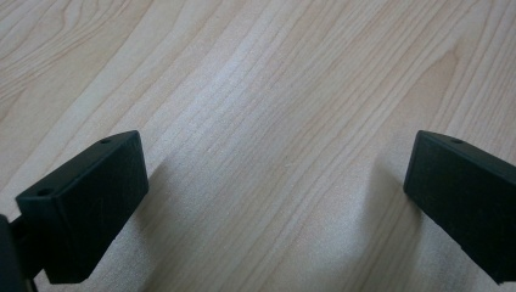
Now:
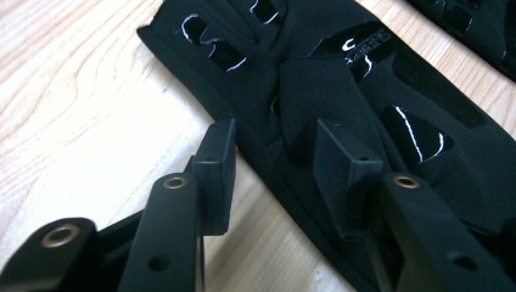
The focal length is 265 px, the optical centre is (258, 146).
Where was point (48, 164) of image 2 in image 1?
[34, 78]
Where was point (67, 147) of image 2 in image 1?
[52, 64]
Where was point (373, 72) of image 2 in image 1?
out of view
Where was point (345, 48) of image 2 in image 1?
out of view
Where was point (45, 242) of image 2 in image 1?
on the gripper
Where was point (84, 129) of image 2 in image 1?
[68, 50]
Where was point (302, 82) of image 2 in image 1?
out of view
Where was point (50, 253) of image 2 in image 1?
on the gripper
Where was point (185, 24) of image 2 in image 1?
out of view
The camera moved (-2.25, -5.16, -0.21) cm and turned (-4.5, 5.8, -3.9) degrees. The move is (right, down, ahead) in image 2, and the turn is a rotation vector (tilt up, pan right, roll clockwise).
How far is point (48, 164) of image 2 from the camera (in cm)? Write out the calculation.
Match in image 1: (34, 78)
Lens distortion: small
Without the rotation = (34, 78) rotated by (4.5, -5.8, 3.9) degrees = (-17, 29)
Disparity in y = 29 − 164 = -135 px
Pixels from centre = 29 − 146 = -117 px
Depth = (focal length × move down − pixels from centre × move ahead) ÷ disparity = (265 × (-5.16) − (-117) × (-0.21)) ÷ (-135) = (-1367.4 − 24.57) ÷ (-135) = -1391.97 ÷ (-135) = 10.3 cm
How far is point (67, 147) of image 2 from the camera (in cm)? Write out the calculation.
Match in image 1: (52, 64)
Lens distortion: small
Without the rotation = (52, 64) rotated by (4.5, -5.8, 3.9) degrees = (5, 15)
Disparity in y = 15 − 147 = -132 px
Pixels from centre = 15 − 146 = -131 px
Depth = (focal length × move down − pixels from centre × move ahead) ÷ disparity = (265 × (-5.16) − (-131) × (-0.21)) ÷ (-132) = (-1367.4 − 27.51) ÷ (-132) = -1394.91 ÷ (-132) = 10.6 cm
